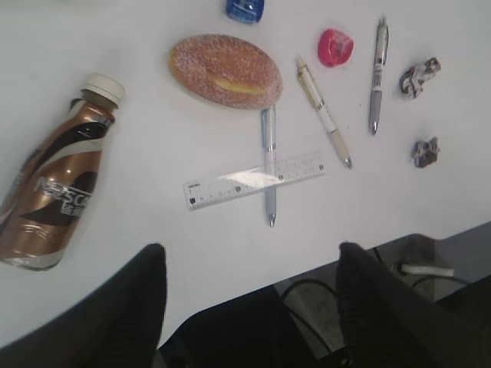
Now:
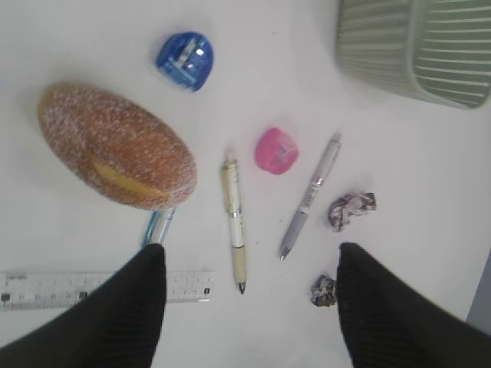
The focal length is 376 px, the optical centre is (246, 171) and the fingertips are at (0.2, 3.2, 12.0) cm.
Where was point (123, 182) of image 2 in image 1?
[235, 87]
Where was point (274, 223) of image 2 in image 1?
[355, 108]
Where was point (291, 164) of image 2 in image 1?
[350, 53]
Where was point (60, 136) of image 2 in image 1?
[190, 71]
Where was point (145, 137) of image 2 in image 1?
[238, 50]
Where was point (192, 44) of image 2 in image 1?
out of view
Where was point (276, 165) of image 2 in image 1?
[339, 58]
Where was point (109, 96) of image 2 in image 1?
[208, 34]
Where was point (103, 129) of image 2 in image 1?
[212, 53]
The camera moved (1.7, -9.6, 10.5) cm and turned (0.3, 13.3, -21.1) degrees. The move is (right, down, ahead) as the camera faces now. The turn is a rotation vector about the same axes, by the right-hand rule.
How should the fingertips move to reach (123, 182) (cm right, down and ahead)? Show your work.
In image 1: (235, 87)
Lens distortion: small
With the camera's turn undone = (235, 87) rotated by (-0.3, -13.3, 21.1) degrees = (180, 73)
Shift in y = 73 - 182 = -109 px
Pixels from centre = 73 - 171 = -98 px
Depth = (focal length · move down - pixels from centre · move ahead) / shift = (376 · (-9.6) - (-98) · 10.5) / (-109) = (-3609.6 - (-1029)) / (-109) = -2580.6 / (-109) = 23.7 cm
Right of the camera = (x - centre x) · depth / focal length = (123 - 246) · 23.7 / 376 = -7.8 cm
Down from the camera = (y - centre y) · depth / focal length = (182 - 171) · 23.7 / 376 = 0.7 cm
From the fingertips = (right, down, depth) - fingertips = (-7.8, 0.7, 23.7) - (0.2, 3.2, 12.0) = (-8.0, -2.5, 11.7) cm
If I closed now, would that point be between the fingertips? no
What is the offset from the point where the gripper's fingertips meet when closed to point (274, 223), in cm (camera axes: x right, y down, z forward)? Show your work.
In image 1: (355, 108)
Lens distortion: small
With the camera's turn undone = (355, 108) rotated by (-0.3, -13.3, 21.1) degrees = (281, 139)
Shift in y = 139 - 223 = -84 px
Pixels from centre = 139 - 171 = -32 px
Depth = (focal length · move down - pixels from centre · move ahead) / shift = (376 · (-9.6) - (-32) · 10.5) / (-84) = (-3609.6 - (-336)) / (-84) = -3273.6 / (-84) = 39.0 cm
Right of the camera = (x - centre x) · depth / focal length = (274 - 246) · 39.0 / 376 = 2.9 cm
Down from the camera = (y - centre y) · depth / focal length = (223 - 171) · 39.0 / 376 = 5.4 cm
From the fingertips = (right, down, depth) - fingertips = (2.9, 5.4, 39.0) - (0.2, 3.2, 12.0) = (2.7, 2.2, 27.0) cm
If I closed now, would that point be between the fingertips? no
